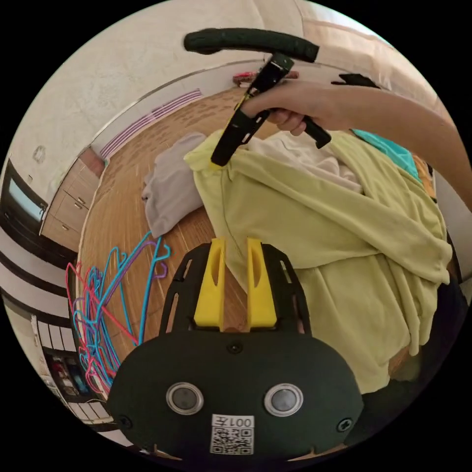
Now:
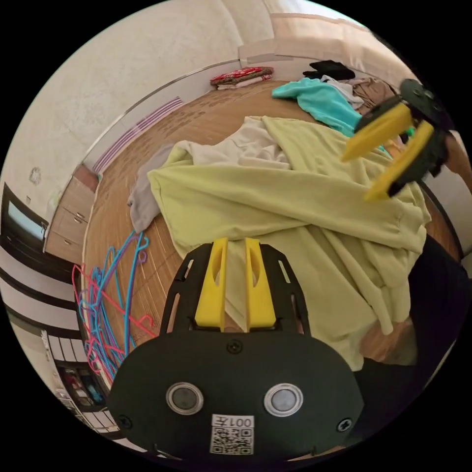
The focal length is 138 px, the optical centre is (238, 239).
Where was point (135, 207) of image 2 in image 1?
[152, 203]
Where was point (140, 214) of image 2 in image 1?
[159, 212]
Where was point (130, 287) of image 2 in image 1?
[145, 311]
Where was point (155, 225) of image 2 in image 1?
[180, 230]
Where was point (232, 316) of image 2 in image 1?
hidden
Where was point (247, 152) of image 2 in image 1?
[303, 159]
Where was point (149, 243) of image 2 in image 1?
[171, 254]
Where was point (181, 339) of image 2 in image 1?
on the gripper
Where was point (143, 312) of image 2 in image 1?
hidden
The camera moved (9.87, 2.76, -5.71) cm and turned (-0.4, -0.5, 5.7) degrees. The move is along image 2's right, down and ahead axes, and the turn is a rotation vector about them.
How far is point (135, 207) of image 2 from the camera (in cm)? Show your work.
In image 1: (152, 203)
Lens distortion: too large to triangulate
Depth by eye ≈ 31.7 cm
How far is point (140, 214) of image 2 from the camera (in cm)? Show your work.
In image 1: (159, 212)
Lens distortion: too large to triangulate
Depth by eye ≈ 31.5 cm
